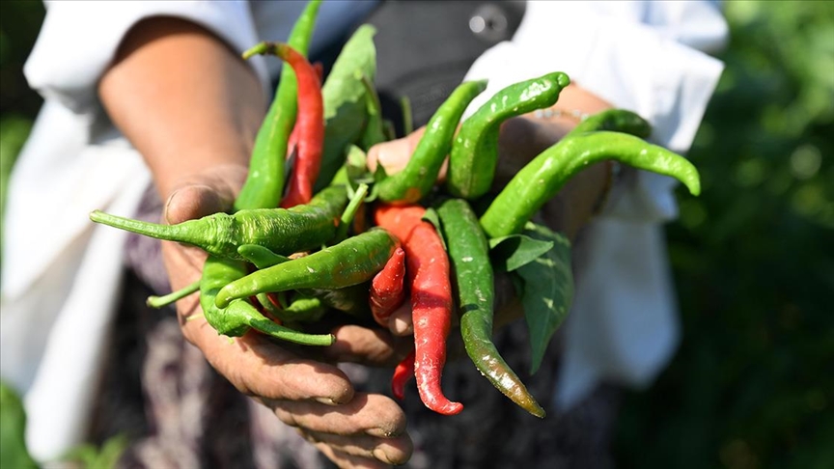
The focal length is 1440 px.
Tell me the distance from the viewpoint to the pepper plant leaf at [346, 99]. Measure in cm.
approx. 78.0 centimeters
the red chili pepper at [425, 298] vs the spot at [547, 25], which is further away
the spot at [547, 25]
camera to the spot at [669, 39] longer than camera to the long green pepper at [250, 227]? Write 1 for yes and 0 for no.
1
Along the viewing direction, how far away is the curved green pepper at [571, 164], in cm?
approx. 70.3 centimeters
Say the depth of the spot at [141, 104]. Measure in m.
approx. 0.812 meters
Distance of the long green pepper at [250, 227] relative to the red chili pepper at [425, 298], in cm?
approx. 9.0 centimeters
